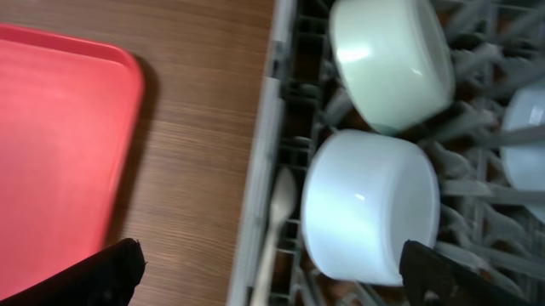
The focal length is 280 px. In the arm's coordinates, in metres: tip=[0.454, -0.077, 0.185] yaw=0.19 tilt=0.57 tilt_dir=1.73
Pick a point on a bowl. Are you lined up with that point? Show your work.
Bowl: pixel (370, 209)
Where the gripper would land: (266, 211)
Offset right in the picture ≈ 0.059 m
Offset up in the picture ≈ 0.012 m
Picture right, in the arm's axes = (cos(yaw), sin(yaw)) = (cos(0.19), sin(0.19)) = (0.982, 0.189)
Picture up, in the arm's axes = (-sin(yaw), cos(yaw)) = (-0.189, 0.982)
Move = offset right · picture right + offset up · picture up = 0.059 · (0.982, 0.189) + 0.012 · (-0.189, 0.982) = (0.056, 0.023) m
Target = tip + move = (0.454, -0.077) + (0.056, 0.023) = (0.510, -0.054) m
Length of the move = √(0.056² + 0.023²) = 0.061 m
Lined up (within 0.02 m)? 0.061 ≥ 0.02, so no
